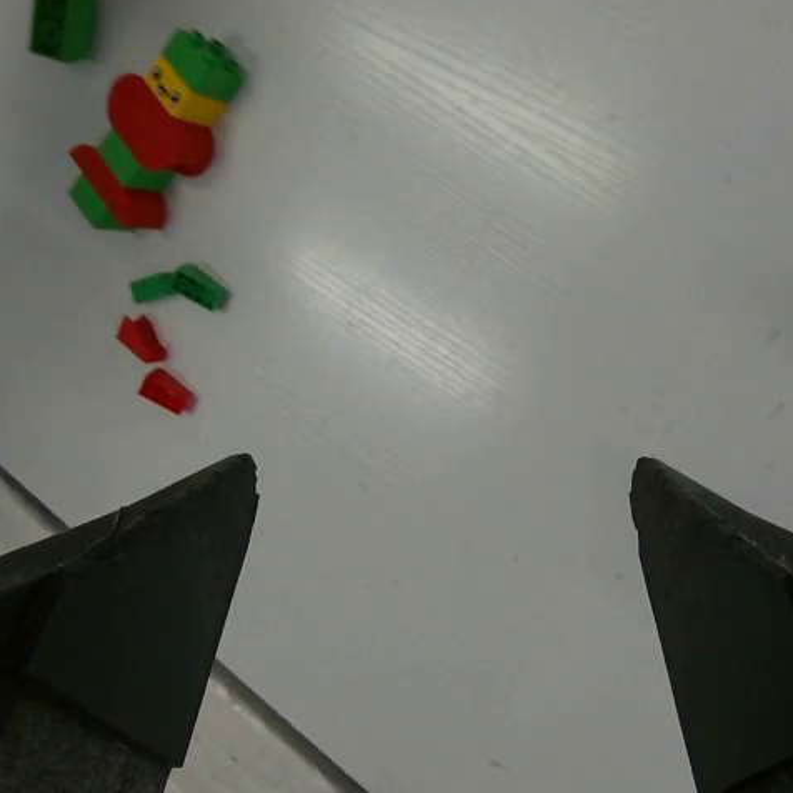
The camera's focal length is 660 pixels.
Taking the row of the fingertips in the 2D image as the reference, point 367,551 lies below it.
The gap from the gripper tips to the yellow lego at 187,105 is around 33cm.
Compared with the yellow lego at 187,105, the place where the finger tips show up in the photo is lower.
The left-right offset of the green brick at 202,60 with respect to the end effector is 15cm to the left.
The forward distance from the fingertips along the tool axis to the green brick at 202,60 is 30cm.
